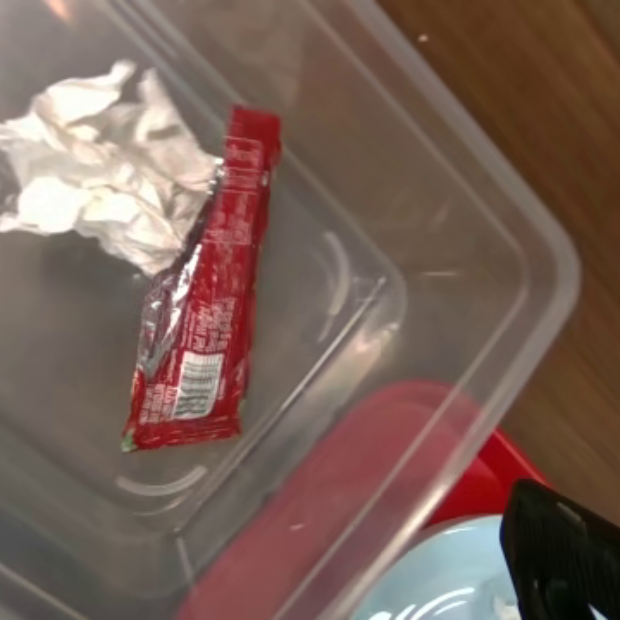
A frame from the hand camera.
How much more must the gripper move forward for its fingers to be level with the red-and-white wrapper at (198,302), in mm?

121 mm more.

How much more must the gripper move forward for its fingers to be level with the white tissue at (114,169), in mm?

123 mm more.

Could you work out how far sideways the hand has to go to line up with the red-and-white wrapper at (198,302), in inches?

About 0.6 in to the left.

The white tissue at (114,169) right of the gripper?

No.

